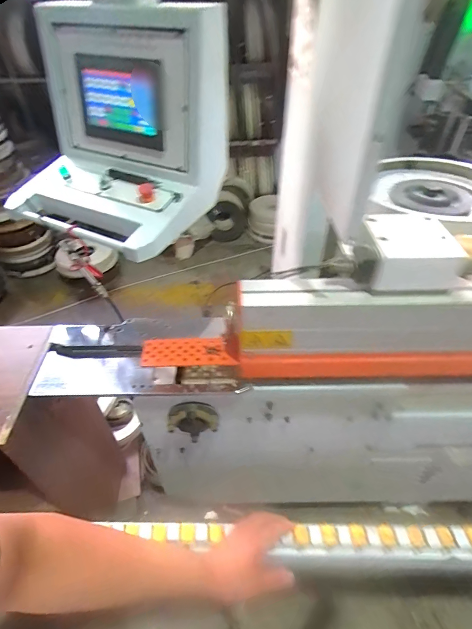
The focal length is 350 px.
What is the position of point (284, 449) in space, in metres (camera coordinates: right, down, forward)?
(0.144, 0.404, 1.064)

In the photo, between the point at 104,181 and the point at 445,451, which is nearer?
the point at 104,181

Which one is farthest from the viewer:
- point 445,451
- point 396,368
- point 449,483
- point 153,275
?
point 153,275

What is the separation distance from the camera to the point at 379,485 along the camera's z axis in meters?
1.296

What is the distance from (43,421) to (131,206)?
2.027 feet

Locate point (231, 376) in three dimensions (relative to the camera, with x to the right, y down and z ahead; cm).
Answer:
(-1.1, 15.5, 88.2)

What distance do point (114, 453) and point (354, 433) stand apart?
104.9 cm

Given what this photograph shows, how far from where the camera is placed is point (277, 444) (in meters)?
1.044

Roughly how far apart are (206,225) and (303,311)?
2272mm

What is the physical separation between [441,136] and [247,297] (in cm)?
244.6

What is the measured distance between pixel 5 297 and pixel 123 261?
0.846 m

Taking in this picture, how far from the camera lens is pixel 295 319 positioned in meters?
0.711

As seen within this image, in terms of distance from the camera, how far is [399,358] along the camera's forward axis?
0.797 m

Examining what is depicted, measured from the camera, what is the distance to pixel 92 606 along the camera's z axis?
434 millimetres

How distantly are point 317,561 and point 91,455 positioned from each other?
0.888m

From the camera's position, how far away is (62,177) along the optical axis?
3.248ft

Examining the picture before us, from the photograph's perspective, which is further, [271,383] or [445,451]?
[445,451]

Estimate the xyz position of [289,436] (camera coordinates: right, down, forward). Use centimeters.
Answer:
(15.2, 34.4, 100.3)

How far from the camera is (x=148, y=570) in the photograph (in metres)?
0.452

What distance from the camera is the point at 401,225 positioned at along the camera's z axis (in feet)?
2.372

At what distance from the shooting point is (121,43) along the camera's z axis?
0.855m

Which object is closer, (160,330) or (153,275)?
(160,330)

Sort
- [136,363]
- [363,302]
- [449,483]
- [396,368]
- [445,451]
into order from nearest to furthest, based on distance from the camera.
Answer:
[363,302] → [396,368] → [136,363] → [445,451] → [449,483]
